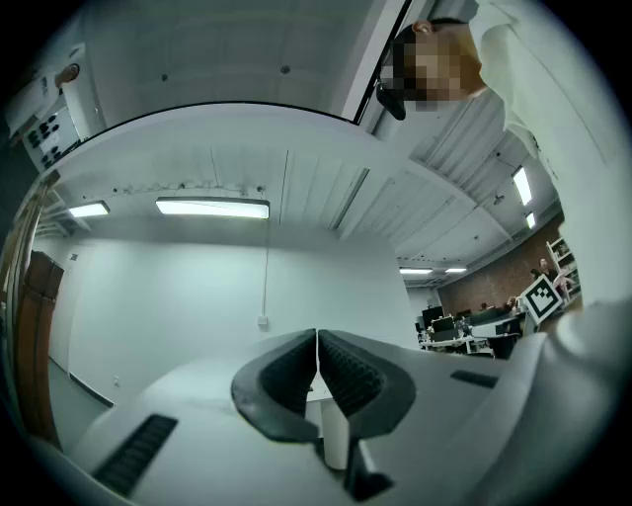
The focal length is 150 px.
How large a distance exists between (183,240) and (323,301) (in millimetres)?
1939

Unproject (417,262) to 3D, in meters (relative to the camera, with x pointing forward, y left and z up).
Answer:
(3.446, -2.647, -0.207)

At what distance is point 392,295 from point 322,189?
65.33 inches

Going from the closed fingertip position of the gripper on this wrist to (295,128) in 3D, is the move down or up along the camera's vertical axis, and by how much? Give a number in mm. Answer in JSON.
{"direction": "up", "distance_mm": 963}

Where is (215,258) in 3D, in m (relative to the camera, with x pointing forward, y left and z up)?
(1.564, 1.178, -0.047)

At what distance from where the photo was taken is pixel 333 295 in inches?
66.67

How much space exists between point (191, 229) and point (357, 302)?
7.783 ft

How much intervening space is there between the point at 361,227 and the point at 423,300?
4696 mm

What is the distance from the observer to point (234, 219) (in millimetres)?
1882

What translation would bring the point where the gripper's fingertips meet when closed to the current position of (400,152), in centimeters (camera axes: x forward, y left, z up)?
(89.4, -70.0, 90.6)

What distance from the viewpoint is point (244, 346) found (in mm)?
1218

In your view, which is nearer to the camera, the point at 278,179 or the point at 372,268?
the point at 278,179

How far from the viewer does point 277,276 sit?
1653 mm

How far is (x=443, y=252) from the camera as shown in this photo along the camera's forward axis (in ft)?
10.289

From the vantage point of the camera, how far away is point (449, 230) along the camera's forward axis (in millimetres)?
2338

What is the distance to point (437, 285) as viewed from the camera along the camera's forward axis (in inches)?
198.81

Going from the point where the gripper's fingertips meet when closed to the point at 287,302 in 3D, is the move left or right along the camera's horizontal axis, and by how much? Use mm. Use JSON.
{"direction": "left", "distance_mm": 306}

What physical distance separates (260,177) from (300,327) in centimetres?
161.6

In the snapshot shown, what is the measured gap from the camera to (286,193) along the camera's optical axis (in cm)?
160.6

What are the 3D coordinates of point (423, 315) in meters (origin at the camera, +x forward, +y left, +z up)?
(4.371, -3.789, -2.167)

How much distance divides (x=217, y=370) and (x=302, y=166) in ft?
7.020

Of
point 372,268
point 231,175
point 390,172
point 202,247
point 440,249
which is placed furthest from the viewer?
point 440,249

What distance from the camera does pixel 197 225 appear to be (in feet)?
5.567

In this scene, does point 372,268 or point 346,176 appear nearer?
point 346,176

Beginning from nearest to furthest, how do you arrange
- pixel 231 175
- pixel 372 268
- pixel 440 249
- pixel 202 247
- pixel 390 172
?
pixel 390 172
pixel 231 175
pixel 202 247
pixel 372 268
pixel 440 249

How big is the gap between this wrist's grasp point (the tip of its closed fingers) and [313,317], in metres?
1.544

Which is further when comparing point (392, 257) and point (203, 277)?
point (392, 257)
